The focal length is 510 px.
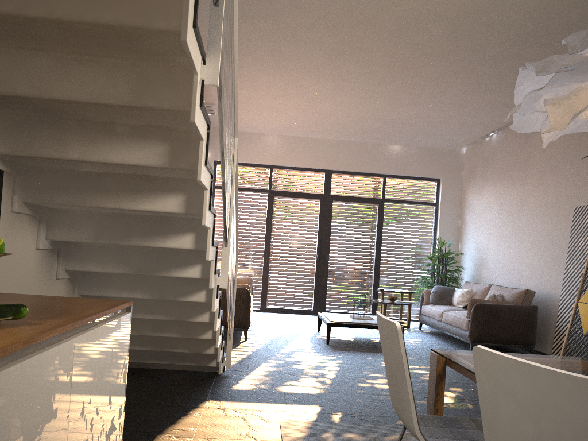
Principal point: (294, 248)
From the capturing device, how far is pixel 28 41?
69.2 inches

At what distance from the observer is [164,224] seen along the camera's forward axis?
274 centimetres

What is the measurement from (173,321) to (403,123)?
5760 mm

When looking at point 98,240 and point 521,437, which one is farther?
point 98,240

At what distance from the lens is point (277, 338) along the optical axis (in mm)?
6954

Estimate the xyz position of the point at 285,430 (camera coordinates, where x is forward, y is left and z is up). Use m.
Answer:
(3.29, 0.06, -1.18)

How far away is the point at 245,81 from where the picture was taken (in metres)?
6.80

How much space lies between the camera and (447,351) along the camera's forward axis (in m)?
2.54

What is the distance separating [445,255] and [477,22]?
5330 millimetres

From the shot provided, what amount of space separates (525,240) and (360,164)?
3.61 meters

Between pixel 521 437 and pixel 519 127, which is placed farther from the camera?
pixel 519 127

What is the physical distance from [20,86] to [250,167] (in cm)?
834

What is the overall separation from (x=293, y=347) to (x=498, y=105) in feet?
14.3

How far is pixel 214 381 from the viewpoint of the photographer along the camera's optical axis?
4.42 meters

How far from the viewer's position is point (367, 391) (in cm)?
446

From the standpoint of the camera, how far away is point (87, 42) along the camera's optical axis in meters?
1.73

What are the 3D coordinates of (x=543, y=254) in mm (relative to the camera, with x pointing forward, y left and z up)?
(7154, -3510, -87)

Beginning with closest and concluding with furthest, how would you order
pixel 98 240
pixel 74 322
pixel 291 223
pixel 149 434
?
pixel 74 322, pixel 98 240, pixel 149 434, pixel 291 223

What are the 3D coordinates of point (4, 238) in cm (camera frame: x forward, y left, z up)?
(231, 132, 4)

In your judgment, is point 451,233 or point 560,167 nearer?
point 560,167

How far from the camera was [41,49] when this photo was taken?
182cm

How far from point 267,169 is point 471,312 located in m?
5.03

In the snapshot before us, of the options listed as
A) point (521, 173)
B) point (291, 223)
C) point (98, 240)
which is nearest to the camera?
point (98, 240)
